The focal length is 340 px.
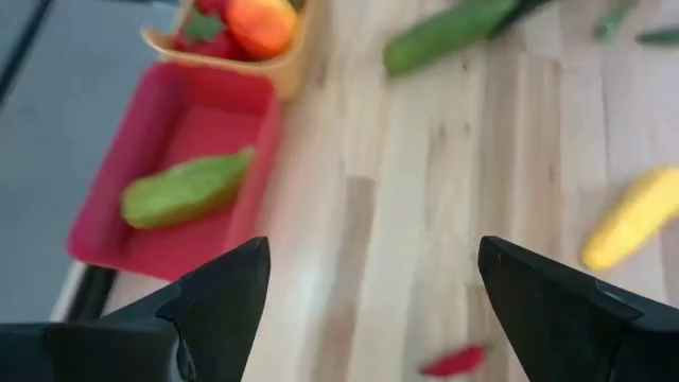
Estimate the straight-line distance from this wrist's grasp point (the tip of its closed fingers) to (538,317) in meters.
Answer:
0.048

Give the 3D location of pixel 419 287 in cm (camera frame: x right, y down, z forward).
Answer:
(6.9, 8.3, 30.8)

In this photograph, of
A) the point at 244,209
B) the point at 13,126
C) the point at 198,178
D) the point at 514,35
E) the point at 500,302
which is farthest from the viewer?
the point at 13,126

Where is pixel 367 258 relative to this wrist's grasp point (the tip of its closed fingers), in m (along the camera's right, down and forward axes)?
(0.013, 0.039, 0.208)

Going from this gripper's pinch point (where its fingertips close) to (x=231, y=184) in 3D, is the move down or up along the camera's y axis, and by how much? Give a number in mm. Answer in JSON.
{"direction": "up", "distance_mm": 29}

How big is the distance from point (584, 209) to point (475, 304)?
0.141 metres

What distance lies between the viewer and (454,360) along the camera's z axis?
28.2 cm

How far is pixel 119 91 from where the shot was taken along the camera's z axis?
53.56 inches

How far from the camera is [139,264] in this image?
0.311 metres

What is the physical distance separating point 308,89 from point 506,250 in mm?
325

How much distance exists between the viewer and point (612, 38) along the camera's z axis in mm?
383

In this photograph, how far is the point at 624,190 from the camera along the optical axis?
32.8 cm

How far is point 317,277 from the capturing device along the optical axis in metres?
0.314

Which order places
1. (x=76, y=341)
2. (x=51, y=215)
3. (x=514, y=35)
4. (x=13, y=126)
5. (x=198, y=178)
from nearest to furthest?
(x=76, y=341) < (x=198, y=178) < (x=514, y=35) < (x=51, y=215) < (x=13, y=126)

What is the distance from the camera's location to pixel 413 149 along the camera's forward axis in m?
0.350

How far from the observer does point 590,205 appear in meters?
0.325

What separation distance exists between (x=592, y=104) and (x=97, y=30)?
71.70 inches

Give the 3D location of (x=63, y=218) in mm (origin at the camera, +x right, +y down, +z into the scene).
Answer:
(-1007, 83, 1223)

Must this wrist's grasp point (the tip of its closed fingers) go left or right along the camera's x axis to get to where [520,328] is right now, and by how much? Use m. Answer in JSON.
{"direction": "right", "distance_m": 0.034}

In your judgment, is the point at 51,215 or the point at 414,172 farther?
the point at 51,215

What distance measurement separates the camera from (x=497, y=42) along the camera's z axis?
1.270 feet

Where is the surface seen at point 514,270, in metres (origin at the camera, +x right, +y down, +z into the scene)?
(0.044, 0.019, 0.087)

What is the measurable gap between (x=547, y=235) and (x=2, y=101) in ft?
6.277

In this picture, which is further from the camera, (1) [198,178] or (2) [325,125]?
(2) [325,125]

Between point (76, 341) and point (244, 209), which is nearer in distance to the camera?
point (76, 341)

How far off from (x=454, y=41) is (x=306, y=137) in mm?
185

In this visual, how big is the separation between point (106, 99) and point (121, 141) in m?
1.337
